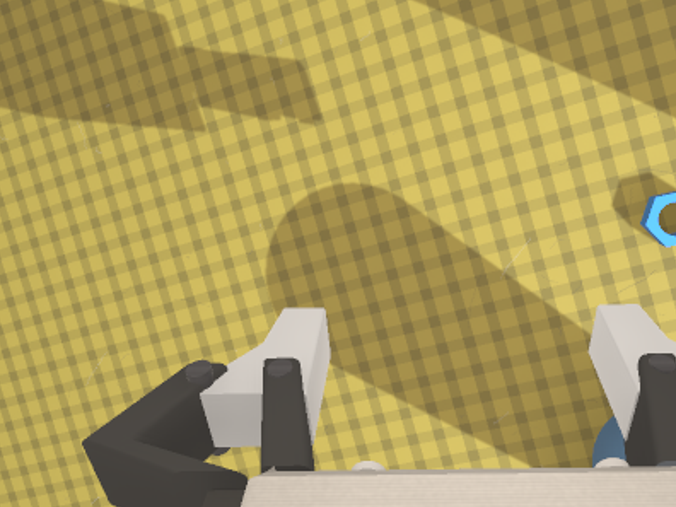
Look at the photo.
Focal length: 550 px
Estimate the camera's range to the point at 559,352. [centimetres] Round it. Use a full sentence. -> Along the camera's viewing axis, the point at 559,352 is 22 centimetres out.
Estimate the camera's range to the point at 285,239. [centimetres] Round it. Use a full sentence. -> Along the camera's viewing axis, the point at 285,239 is 25 centimetres out.
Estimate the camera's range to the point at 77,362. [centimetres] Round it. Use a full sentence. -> Along the camera's viewing axis, the point at 77,362 is 30 centimetres out.
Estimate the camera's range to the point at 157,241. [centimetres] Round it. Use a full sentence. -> Along the camera's viewing axis, the point at 157,241 is 27 centimetres out.
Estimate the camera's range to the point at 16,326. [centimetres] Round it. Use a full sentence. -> Along the camera's viewing axis, the point at 16,326 is 31 centimetres out.
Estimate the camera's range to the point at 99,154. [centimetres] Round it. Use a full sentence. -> Along the camera's viewing axis, the point at 99,154 is 28 centimetres out.
